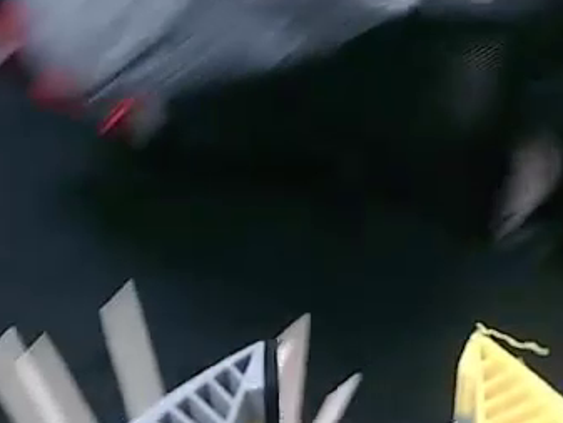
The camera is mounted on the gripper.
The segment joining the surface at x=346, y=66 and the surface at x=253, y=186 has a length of 0.121 metres.
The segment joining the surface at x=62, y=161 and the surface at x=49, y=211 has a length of 0.043 metres.
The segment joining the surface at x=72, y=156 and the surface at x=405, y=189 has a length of 0.207 metres.
